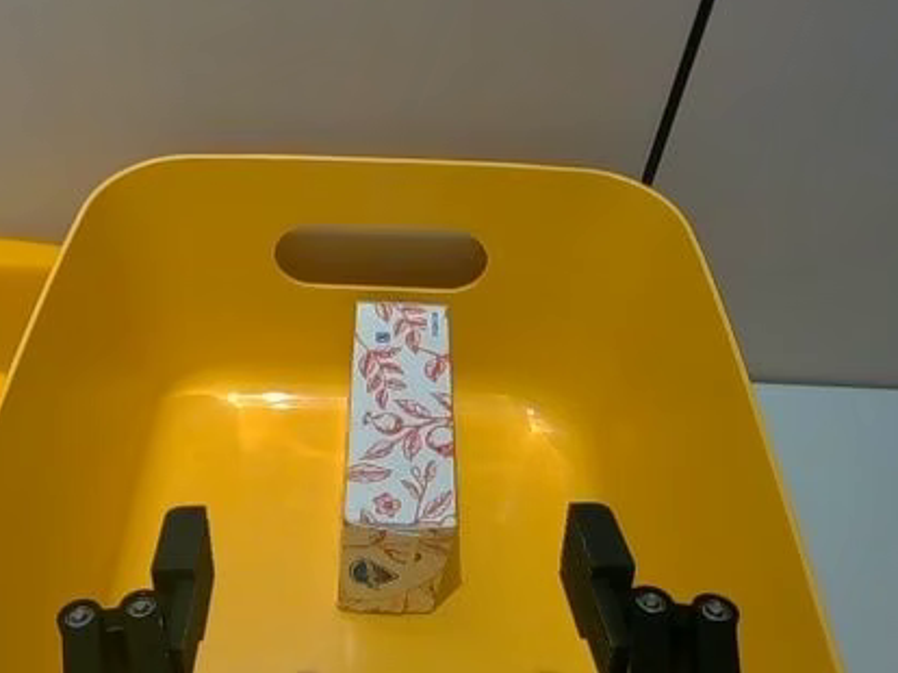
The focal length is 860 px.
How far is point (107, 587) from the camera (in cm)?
30.5
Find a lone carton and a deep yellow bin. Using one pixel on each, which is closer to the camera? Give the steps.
Lone carton: pixel (402, 448), depth ~ 28.3 cm
Deep yellow bin: pixel (593, 320), depth ~ 33.1 cm
Comparison: 28.3 < 33.1
Closer: lone carton
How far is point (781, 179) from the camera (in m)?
0.304
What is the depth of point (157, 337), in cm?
35.0
